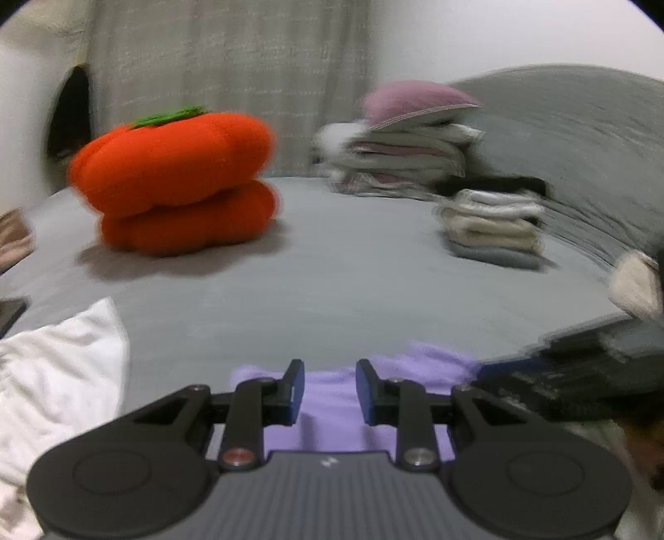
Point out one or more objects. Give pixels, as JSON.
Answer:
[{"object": "white garment", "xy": [54, 374]}]

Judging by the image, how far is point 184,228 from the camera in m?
0.413

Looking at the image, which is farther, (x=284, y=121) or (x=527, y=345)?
(x=284, y=121)

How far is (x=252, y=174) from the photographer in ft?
1.466

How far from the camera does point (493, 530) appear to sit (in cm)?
3.4

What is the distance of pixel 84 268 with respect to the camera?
361 mm

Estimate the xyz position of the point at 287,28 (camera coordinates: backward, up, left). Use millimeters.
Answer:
(-1672, 1964, 314)

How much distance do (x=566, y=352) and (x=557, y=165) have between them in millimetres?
892

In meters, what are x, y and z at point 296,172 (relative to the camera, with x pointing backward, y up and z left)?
(-2.239, 0.921, 0.255)

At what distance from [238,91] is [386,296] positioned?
2.181 meters

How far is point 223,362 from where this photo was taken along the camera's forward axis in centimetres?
23.2

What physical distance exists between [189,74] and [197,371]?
2.341m

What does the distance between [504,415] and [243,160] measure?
1.433 ft

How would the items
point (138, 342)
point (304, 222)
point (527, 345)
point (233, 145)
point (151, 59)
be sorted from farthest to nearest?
1. point (151, 59)
2. point (304, 222)
3. point (233, 145)
4. point (527, 345)
5. point (138, 342)

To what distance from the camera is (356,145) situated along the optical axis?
948mm

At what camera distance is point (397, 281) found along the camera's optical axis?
1.312ft

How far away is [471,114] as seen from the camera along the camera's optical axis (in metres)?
1.088

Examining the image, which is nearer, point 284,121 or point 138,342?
point 138,342
